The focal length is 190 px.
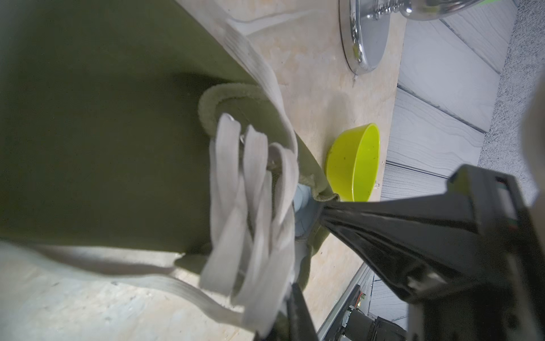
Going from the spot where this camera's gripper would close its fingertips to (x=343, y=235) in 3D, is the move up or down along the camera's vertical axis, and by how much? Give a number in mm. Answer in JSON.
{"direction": "up", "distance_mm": 18}

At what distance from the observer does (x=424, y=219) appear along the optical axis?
0.095m

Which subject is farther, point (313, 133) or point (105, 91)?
point (313, 133)

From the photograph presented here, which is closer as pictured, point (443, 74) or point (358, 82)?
point (358, 82)

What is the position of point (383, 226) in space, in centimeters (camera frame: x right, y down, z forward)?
(5.6, 2.4, 9.9)

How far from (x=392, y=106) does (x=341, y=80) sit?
347mm

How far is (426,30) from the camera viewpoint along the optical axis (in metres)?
0.493

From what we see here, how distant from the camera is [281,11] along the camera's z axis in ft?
0.544

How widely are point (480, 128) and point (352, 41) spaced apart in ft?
1.598

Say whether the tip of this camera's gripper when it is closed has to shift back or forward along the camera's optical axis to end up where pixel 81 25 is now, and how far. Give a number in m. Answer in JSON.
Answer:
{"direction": "back", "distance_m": 0.018}

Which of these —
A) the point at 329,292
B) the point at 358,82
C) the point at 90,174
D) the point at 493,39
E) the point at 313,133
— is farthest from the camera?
the point at 493,39

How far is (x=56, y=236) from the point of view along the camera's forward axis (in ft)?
0.285

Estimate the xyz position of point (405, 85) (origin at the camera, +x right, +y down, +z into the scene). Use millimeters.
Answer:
(370, -248, 547)

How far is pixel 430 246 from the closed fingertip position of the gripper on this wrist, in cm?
7.4

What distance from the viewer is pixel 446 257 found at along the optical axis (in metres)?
0.083

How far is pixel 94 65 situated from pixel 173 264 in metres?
0.114

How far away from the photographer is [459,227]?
9.0 centimetres

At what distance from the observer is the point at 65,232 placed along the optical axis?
0.292 feet

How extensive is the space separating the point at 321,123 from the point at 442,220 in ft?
0.601

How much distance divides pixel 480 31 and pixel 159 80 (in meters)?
0.697

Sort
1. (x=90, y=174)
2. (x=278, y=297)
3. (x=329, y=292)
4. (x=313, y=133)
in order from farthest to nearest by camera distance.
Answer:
(x=329, y=292), (x=313, y=133), (x=90, y=174), (x=278, y=297)

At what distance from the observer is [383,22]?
294 millimetres

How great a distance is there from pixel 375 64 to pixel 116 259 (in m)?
0.383

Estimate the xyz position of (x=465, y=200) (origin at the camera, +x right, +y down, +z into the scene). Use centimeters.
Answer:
(9.6, 1.1, 9.7)

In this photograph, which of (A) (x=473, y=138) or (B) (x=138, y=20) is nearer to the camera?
(B) (x=138, y=20)

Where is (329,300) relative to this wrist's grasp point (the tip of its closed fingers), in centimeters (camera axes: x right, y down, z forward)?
(11.1, 19.5, 31.3)

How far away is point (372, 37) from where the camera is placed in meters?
0.277
